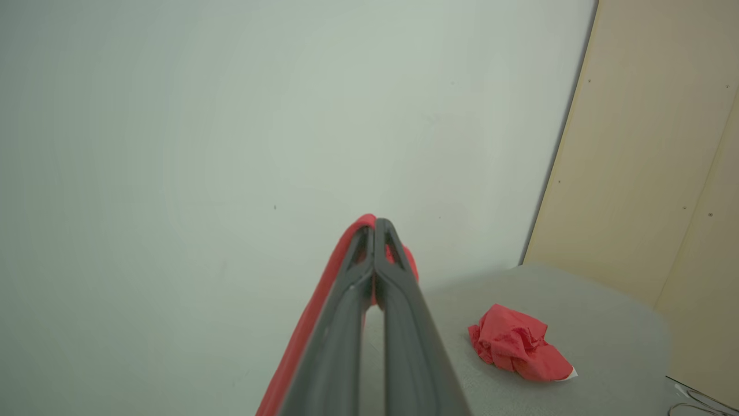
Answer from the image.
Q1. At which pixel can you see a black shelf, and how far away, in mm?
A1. Not in frame

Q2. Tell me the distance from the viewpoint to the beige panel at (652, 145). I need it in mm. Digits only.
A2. 1030

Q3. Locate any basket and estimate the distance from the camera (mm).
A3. Basket not visible

